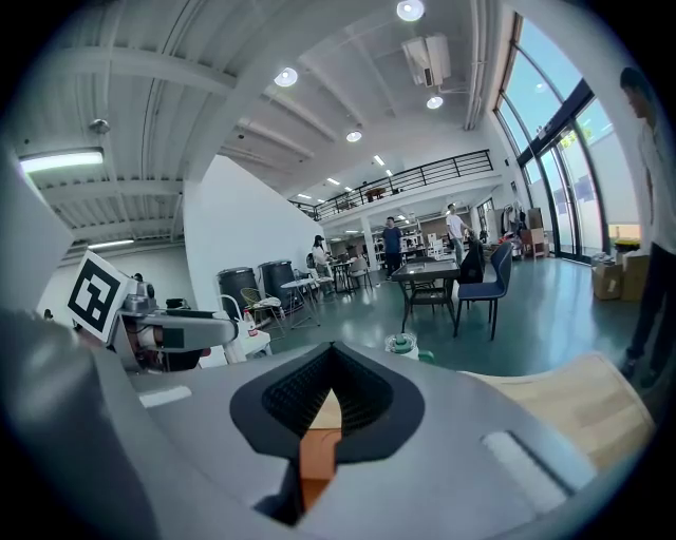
[request] For this image, is the camera closer to the bottle near [401, 345] or not, when compared with the spot at pixel [417, 136]?
[reply] yes
[request] For this image, is the camera closer to the spot at pixel [241, 185] or not, when compared with the spot at pixel [237, 272]?
[reply] no
[request] For this image, is the camera closer to the spot at pixel [259, 268] or not, when compared with the spot at pixel [442, 327]?
[reply] no
[request] Tell me the distance between the camera and the spot at pixel [409, 276]. (Unit: meters)
[reply] Maybe 1.38 metres.
[request] I'm wondering how far the bottle near [401, 345] is from the spot at pixel [241, 185]. (Unit: meters)
[reply] I get 3.73 metres.
